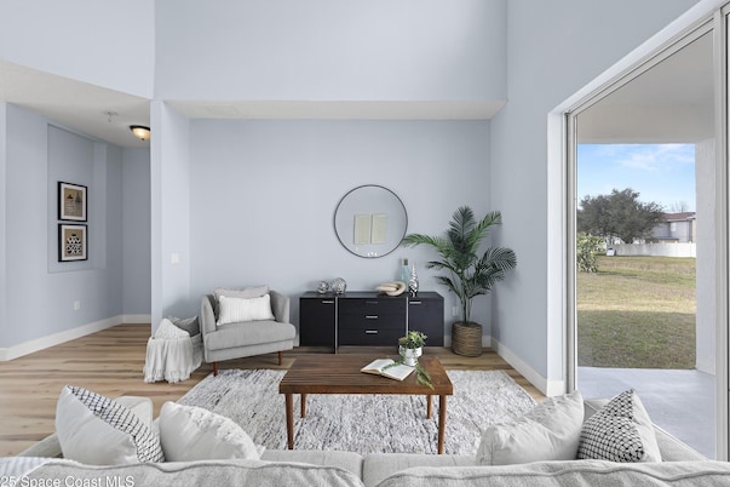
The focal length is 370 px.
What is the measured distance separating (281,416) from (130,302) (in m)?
3.90

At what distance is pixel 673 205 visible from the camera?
6.73ft

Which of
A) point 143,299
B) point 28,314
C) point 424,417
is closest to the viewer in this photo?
point 424,417

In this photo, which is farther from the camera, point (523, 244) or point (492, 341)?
point (492, 341)

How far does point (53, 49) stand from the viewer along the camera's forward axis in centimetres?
311

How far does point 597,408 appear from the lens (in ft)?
4.57

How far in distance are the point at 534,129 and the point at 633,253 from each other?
1427mm

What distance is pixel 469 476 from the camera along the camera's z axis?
2.50 feet

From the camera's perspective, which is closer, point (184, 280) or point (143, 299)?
point (184, 280)

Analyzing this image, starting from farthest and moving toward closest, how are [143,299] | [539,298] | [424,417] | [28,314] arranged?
[143,299]
[28,314]
[539,298]
[424,417]

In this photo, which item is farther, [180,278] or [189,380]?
[180,278]

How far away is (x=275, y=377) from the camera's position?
3.35 meters

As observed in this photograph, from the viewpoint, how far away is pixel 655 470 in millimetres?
778

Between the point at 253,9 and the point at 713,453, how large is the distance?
16.0ft

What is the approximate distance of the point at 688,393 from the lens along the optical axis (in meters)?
1.96

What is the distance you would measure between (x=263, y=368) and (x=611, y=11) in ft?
12.5

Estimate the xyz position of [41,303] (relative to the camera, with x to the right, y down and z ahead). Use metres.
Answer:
(-3.60, 0.67, 4.09)

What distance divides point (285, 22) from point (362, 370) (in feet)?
11.5

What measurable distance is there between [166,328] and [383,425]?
7.11 ft

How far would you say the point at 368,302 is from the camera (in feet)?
13.0

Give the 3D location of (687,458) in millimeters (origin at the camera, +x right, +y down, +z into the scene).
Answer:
(933, 624, 1088)

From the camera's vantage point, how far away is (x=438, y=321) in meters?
3.98

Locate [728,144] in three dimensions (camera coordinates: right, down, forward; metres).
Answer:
(1.66, -0.45, 1.73)
